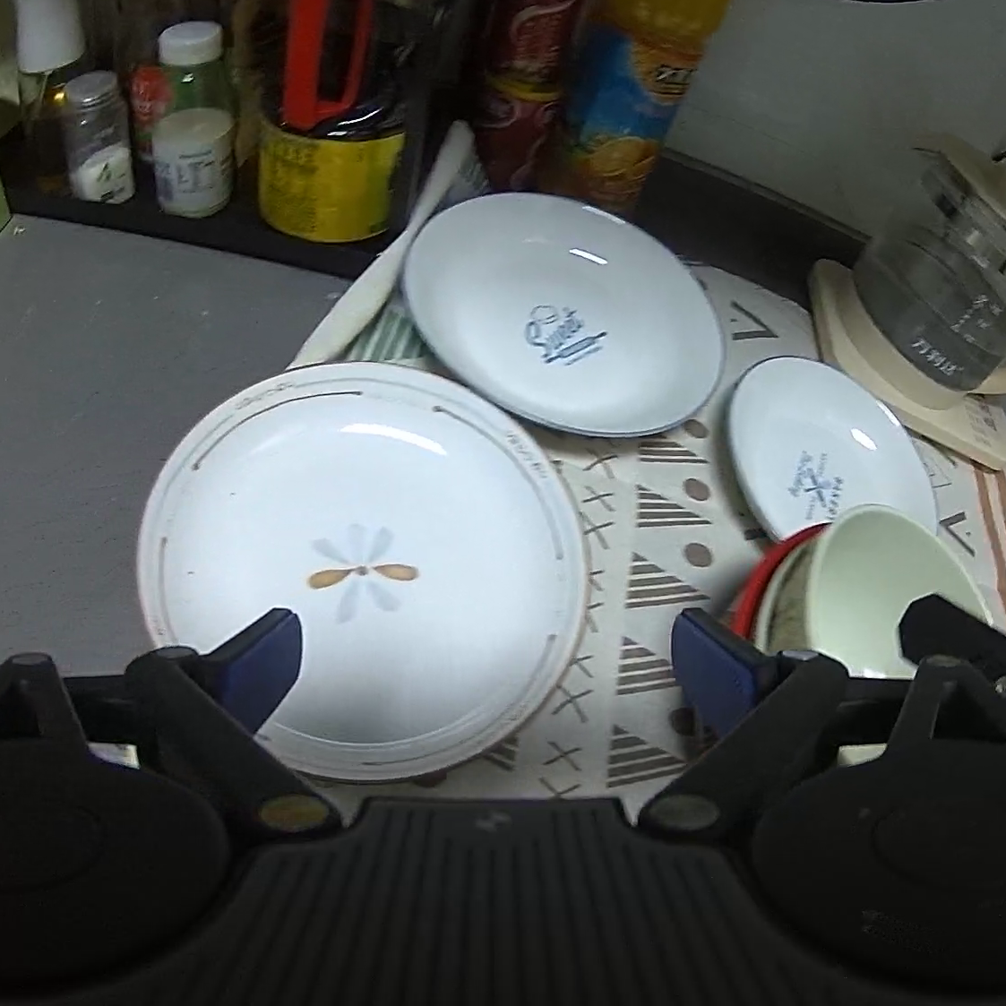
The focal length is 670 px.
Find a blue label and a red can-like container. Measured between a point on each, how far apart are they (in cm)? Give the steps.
Blue label: at (558, 331), depth: about 42.2 cm
Red can-like container: at (533, 16), depth: about 38.7 cm
Difference in the image plane: about 22.4 cm
Depth difference = 42.2 - 38.7 = 3.5 cm
Straight-line distance = sqrt(difference in the image plane^2 + depth difference^2) = sqrt(22.4^2 + 3.5^2) = 22.7 cm
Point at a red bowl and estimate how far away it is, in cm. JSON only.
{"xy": [762, 579], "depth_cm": 26.2}
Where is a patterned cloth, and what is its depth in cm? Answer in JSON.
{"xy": [673, 534], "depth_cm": 36.1}
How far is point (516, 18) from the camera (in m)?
0.390
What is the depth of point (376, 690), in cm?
27.8
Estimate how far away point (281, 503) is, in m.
0.312
